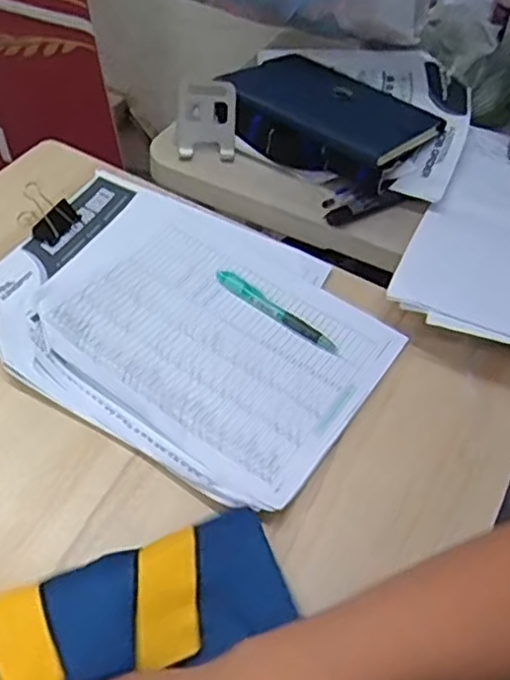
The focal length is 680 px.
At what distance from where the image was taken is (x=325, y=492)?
0.546 m

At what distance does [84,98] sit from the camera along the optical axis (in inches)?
49.85

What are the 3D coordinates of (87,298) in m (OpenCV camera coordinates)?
(-0.152, -0.038, 0.623)

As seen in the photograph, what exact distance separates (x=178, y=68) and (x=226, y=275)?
88.0 cm

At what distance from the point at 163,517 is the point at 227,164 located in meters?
0.386

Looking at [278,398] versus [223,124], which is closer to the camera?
[278,398]

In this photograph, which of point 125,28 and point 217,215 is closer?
point 217,215

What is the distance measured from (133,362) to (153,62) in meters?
1.033

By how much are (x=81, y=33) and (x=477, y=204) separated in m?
0.810

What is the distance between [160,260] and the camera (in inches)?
26.24

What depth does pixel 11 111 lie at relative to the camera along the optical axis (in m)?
1.427

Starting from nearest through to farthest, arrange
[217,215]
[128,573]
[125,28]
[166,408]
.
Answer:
[128,573]
[166,408]
[217,215]
[125,28]

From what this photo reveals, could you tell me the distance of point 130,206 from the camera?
0.722m

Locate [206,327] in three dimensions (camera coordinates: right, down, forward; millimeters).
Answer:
(-44, -11, 627)

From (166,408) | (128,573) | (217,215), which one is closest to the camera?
(128,573)

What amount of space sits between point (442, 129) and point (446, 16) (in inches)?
6.29

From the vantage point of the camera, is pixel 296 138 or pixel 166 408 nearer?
pixel 166 408

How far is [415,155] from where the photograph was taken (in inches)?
29.26

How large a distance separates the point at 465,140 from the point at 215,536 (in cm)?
51.3

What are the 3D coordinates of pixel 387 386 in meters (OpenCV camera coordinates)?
(0.119, 0.042, 0.615)

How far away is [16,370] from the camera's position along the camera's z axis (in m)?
0.575

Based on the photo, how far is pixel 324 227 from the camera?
0.670 meters

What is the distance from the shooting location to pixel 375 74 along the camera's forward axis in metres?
0.778
